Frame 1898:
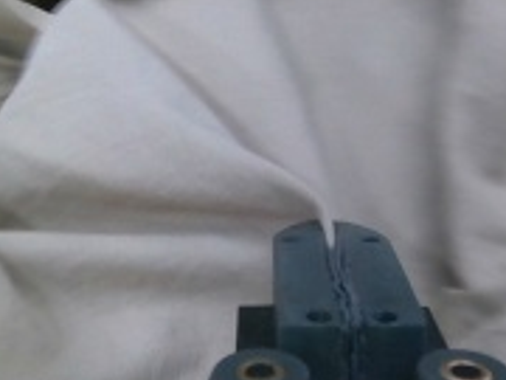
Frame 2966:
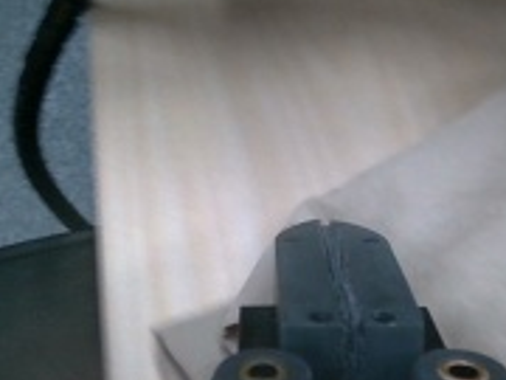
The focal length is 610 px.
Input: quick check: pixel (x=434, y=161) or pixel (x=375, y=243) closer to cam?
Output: pixel (x=375, y=243)
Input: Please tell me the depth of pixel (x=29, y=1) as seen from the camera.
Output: approx. 134.3 centimeters
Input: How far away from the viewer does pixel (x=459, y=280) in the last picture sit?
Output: approx. 11.6 centimeters
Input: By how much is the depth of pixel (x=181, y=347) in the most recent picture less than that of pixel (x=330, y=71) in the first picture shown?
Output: 3.1 centimeters
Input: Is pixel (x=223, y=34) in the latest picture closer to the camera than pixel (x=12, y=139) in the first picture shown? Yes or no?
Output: no
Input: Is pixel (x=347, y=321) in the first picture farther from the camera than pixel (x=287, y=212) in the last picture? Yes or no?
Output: no
